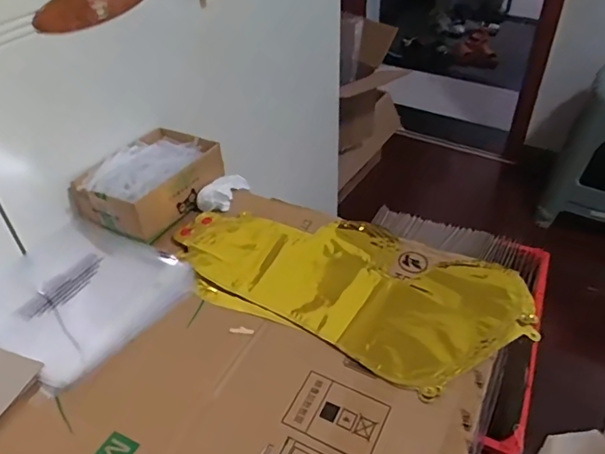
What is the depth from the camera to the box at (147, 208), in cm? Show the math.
Edges: (94, 222), (218, 142)
True span across the line of sight ≈ 21.4 cm
Span in pixels = sqrt((218 - 94)^2 + (222 - 142)^2) = 148 px
Focal length ≈ 510 px
Depth = focal length * true span / span in pixels = 510 * 21.4 / 148 = 73.7 cm
